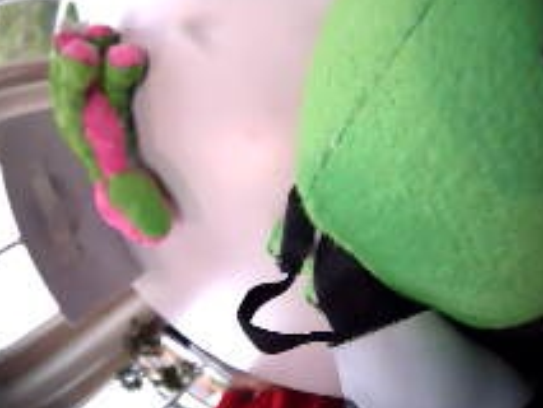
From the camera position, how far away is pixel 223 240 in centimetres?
16.1

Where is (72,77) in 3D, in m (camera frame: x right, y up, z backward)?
(-0.136, 0.081, -0.072)

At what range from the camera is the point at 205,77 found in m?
0.10

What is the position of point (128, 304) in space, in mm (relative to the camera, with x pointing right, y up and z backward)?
(-1254, -1047, -1502)

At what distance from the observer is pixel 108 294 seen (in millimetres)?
239

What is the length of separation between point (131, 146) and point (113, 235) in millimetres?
184

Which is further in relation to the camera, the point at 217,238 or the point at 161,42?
the point at 217,238

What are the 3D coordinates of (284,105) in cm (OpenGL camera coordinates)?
(0.8, 4.9, -9.2)

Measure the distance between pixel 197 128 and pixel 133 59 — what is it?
0.07 m

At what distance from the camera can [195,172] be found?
138 millimetres

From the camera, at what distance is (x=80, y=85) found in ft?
0.26

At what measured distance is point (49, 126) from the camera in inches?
6.32

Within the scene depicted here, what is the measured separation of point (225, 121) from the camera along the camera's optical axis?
108 mm

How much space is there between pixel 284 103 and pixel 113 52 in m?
0.13

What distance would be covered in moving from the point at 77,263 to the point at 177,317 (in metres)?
0.19

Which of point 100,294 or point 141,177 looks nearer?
point 141,177

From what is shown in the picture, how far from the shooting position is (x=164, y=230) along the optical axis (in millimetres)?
146

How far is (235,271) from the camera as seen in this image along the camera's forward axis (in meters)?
0.17

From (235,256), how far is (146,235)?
0.244 ft

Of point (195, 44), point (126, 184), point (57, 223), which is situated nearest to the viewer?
point (195, 44)

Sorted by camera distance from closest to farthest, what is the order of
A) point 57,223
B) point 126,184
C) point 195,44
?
point 195,44 → point 126,184 → point 57,223

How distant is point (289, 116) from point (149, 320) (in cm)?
209.7
